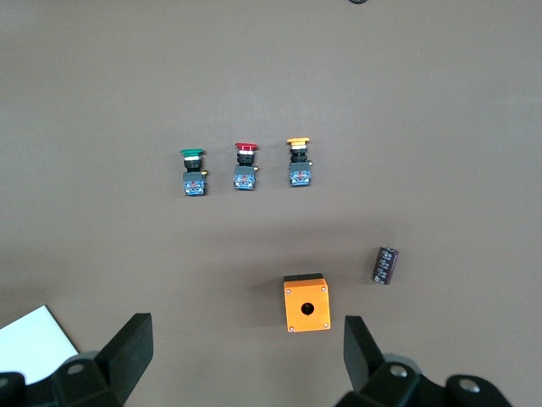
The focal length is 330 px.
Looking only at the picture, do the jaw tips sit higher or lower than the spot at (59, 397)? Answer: higher
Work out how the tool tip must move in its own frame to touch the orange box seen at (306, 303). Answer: 7.1 centimetres to the right; 15.0 centimetres down; 36.8 centimetres forward
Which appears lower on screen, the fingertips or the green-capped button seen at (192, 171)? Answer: the fingertips
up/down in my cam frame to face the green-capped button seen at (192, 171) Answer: up
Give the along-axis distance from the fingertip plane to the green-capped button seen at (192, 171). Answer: approximately 40.7 centimetres
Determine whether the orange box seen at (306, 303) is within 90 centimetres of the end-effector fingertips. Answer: yep
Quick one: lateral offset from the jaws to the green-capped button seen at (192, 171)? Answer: 12.3 centimetres to the left
